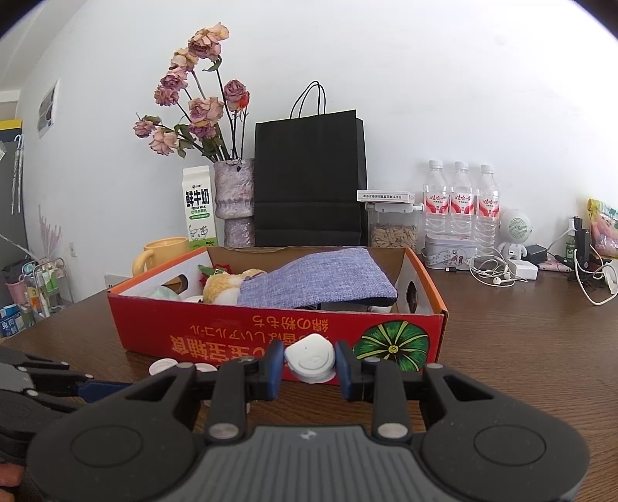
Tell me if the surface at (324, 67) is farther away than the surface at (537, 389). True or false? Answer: true
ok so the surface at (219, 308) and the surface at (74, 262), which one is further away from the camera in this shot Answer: surface at (74, 262)
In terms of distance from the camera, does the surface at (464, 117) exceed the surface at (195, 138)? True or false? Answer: false
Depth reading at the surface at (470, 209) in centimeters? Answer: 55.6
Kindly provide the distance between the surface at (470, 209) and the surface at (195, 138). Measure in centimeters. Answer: 71.7
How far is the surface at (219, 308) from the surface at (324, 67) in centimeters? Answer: 69.4
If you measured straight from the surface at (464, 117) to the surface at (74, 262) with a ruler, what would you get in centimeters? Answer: 192.4
